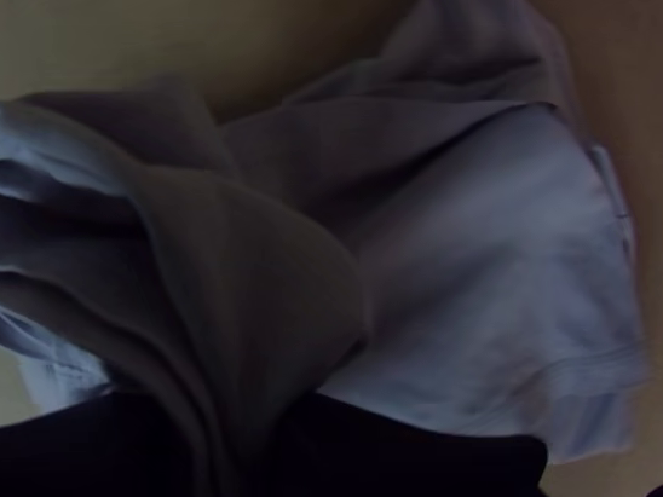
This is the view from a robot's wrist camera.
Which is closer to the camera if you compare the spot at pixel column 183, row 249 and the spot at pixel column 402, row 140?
spot at pixel column 183, row 249
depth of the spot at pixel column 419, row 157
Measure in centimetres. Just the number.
16
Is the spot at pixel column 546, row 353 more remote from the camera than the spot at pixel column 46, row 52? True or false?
false
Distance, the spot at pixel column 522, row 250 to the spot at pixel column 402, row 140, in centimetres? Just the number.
7
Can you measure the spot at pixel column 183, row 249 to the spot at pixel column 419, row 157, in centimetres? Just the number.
11
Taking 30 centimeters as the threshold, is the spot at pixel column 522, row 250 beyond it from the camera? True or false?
false
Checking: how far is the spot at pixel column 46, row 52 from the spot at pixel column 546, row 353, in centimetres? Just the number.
33
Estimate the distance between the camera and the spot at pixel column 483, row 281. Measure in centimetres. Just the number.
17
